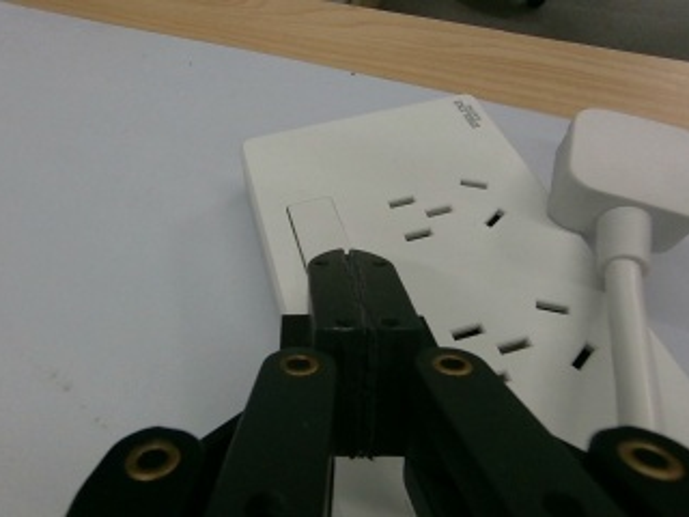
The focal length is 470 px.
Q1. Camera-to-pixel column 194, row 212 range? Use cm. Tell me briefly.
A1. It's 17.0 cm away.

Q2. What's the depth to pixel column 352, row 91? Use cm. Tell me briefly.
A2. 21.1 cm or so.

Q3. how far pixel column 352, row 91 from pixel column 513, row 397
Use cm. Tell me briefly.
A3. Straight line: 17.4 cm.

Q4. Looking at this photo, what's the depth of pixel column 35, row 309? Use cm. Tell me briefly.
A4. I'd say 14.6 cm.

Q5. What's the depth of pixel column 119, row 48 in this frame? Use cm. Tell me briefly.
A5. 23.2 cm from the camera.

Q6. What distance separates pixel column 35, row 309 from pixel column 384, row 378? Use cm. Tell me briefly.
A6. The distance is about 12.7 cm.

